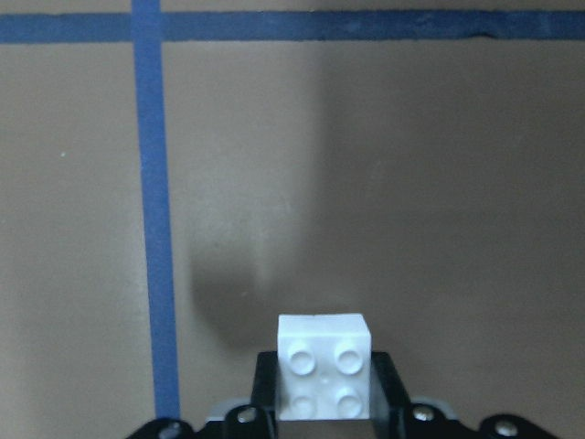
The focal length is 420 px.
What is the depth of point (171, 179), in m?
0.165
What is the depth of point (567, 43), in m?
0.159
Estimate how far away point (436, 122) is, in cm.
16.3
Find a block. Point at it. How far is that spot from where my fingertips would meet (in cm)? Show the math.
Where the fingertips would meet: pixel (327, 373), depth: about 16.0 cm
Block: pixel (324, 349), depth: about 14.9 cm
Forward = object depth - fingertip depth = 14.9 - 16.0 = -1.1 cm
Right of the fingertips: about -0.2 cm
Down from the fingertips: about -1.2 cm
Distance = sqrt(forward^2 + right^2 + down^2) = sqrt((-1.1)^2 + (-0.2)^2 + (-1.2)^2) = 1.6 cm
